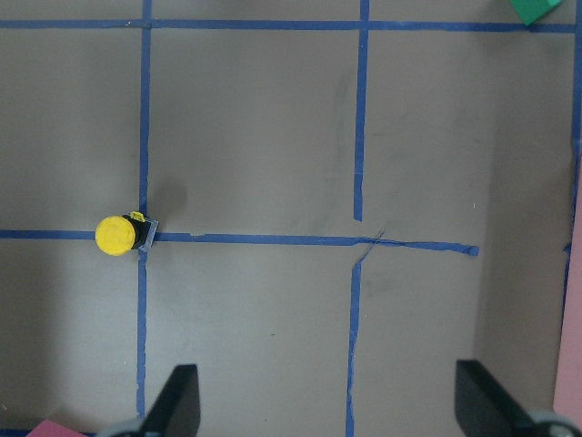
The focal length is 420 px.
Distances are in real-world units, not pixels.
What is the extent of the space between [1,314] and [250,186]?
32.6 cm

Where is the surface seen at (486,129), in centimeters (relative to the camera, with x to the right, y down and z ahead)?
(21.3, -9.9, 46.3)

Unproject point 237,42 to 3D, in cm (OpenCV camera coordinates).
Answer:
(-6.0, -19.7, 46.8)

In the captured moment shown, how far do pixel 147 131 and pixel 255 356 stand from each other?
281 millimetres

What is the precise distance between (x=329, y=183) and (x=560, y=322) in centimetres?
30.0

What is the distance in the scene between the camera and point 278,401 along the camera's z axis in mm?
480

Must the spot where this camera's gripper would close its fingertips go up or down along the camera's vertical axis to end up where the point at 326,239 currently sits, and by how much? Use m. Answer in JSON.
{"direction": "up", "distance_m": 0.036}

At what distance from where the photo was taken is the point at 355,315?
0.474 m

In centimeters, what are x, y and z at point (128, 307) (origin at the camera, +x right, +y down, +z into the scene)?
(-18.6, 9.9, 48.1)

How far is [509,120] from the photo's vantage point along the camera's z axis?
46.2 cm

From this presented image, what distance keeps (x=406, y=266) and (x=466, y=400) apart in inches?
13.47

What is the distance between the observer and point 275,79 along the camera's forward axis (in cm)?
46.8

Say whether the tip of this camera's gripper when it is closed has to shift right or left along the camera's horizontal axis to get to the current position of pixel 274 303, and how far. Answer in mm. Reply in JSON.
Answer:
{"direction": "left", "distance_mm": 33}

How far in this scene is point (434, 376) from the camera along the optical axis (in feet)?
1.554

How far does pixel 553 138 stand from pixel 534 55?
9.3cm

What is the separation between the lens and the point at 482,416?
12.4cm

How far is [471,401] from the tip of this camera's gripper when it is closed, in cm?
5.2

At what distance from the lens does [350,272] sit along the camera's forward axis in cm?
47.3

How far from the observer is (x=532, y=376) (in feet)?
1.542

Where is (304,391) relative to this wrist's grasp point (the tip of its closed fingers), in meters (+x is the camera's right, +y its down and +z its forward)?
(0.001, 0.136, 0.318)

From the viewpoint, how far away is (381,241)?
0.471 metres
